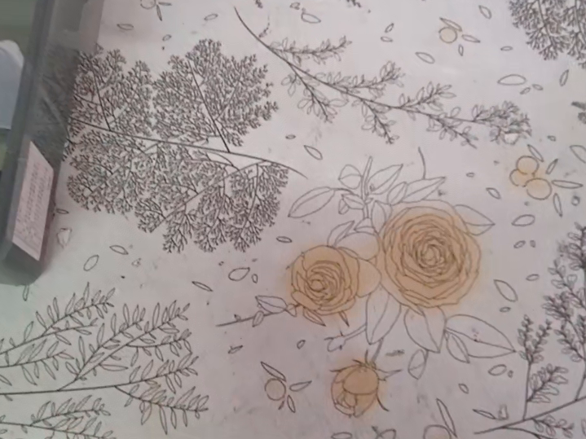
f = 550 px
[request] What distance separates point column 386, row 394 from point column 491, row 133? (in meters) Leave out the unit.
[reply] 0.11
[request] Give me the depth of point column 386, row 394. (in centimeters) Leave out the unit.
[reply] 20
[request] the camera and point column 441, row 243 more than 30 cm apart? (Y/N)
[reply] N
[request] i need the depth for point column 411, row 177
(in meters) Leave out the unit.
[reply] 0.23
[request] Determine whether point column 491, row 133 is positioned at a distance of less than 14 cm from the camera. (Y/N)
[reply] N
